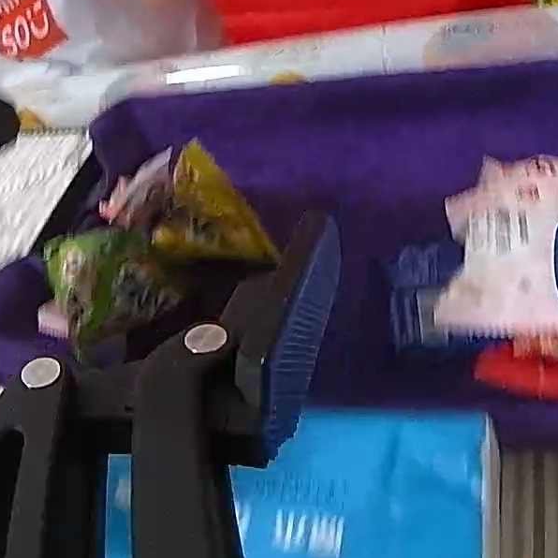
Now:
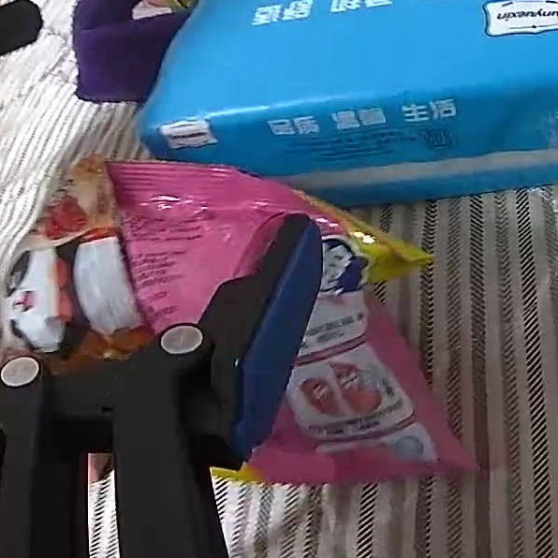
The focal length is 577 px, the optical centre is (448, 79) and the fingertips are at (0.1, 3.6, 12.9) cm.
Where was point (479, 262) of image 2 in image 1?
out of view
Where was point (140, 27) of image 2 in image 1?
[42, 343]
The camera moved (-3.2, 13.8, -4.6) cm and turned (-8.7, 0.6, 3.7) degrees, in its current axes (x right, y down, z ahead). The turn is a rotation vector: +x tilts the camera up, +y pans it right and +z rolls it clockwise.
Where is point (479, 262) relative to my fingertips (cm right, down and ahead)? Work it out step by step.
Match in image 1: out of view, so can't triangulate
Estimated depth ≈ 17.7 cm
Right of the camera ≈ 1.0 cm
Down from the camera ≈ 5.8 cm
Offset = (right, down, depth) - fingertips = (1.0, 5.8, 17.7) - (0.1, 3.6, 12.9) = (0.9, 2.2, 4.8) cm
Between the fingers? no
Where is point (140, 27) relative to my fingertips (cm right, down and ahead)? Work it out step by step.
Match in image 1: (42, 343)
Lens distortion: too large to triangulate
Estimated depth ≈ 25.1 cm
Right of the camera ≈ -14.9 cm
Down from the camera ≈ -2.5 cm
Offset = (right, down, depth) - fingertips = (-14.9, -2.5, 25.1) - (0.1, 3.6, 12.9) = (-15.0, -6.1, 12.2) cm
Between the fingers? no
